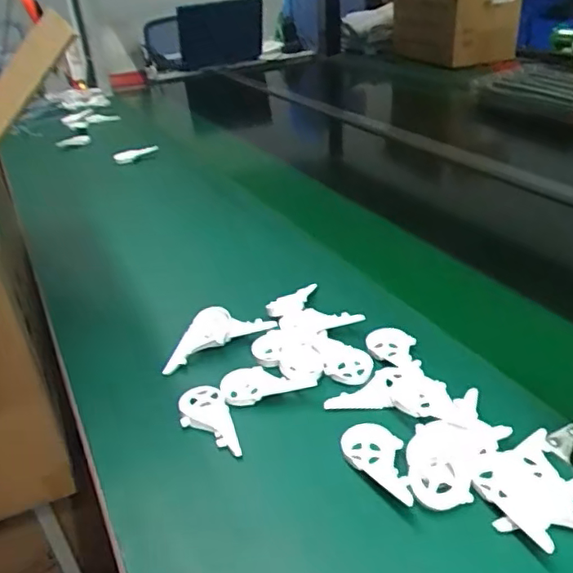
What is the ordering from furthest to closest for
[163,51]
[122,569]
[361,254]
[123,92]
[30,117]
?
[163,51]
[123,92]
[30,117]
[361,254]
[122,569]

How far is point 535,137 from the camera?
1.402m

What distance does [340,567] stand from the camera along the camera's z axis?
42.4cm

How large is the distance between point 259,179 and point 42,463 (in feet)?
2.594

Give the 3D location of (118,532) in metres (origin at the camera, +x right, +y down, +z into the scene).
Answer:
(-0.130, 0.190, 0.445)

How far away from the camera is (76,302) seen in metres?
1.043

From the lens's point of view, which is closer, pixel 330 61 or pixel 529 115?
pixel 529 115

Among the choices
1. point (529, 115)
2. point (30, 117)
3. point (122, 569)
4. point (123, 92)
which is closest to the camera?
point (122, 569)

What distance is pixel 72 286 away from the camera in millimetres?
1016

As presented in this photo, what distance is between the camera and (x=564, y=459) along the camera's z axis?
1.568 ft

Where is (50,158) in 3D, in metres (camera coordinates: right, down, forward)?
(-0.512, -0.277, 1.248)

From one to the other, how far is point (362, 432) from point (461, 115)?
51.38 inches

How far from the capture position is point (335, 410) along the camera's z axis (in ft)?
1.792

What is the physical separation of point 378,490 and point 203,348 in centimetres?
24.7

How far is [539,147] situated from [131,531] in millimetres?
1345

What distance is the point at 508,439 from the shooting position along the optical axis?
1.598 feet

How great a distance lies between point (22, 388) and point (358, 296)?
48.9cm

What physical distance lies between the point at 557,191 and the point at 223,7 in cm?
139.7

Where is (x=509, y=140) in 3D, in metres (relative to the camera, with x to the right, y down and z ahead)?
(0.583, -0.381, 1.505)

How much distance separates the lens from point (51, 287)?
1015 millimetres

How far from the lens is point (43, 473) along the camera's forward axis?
2.420 feet

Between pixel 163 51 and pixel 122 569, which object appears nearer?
pixel 122 569

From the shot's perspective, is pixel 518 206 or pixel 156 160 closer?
pixel 156 160
